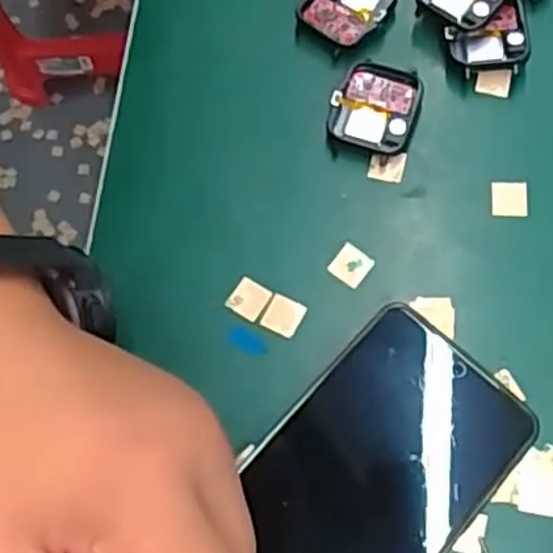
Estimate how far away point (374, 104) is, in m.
0.352
